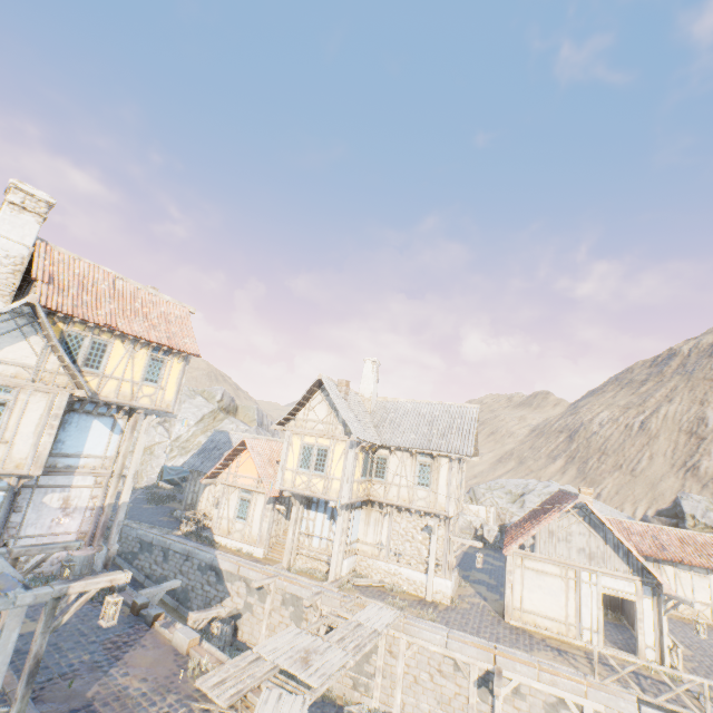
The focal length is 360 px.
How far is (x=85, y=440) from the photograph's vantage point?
14.9 metres

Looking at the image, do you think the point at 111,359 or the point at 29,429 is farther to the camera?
the point at 111,359

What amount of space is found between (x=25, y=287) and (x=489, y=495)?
127 feet

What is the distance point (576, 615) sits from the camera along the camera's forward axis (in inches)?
605

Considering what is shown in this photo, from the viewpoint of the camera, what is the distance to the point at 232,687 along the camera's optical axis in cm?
909

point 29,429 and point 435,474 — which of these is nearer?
point 29,429

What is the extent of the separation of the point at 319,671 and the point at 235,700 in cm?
254

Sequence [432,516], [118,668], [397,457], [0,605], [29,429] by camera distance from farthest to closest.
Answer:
1. [397,457]
2. [432,516]
3. [29,429]
4. [118,668]
5. [0,605]

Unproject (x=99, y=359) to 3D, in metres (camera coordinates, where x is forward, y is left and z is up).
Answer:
(14.93, 10.75, -0.12)

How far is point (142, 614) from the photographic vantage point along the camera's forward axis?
1214 cm

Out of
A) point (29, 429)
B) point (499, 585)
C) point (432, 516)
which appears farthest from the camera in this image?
point (499, 585)

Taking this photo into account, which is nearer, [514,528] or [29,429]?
[29,429]

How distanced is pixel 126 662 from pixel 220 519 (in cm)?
1211

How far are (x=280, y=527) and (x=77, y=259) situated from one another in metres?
17.5

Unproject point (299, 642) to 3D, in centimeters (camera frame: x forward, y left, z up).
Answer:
(1157, 186, -927)

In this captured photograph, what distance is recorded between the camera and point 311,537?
1934 cm

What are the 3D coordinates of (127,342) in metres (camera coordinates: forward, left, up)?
(15.73, 10.10, 0.61)

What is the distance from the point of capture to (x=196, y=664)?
32.9 ft

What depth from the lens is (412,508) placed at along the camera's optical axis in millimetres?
18859

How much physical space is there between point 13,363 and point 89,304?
11.6 feet

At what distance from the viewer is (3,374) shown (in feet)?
40.5

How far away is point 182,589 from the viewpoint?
19062 millimetres

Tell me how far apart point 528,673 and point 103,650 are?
45.5ft
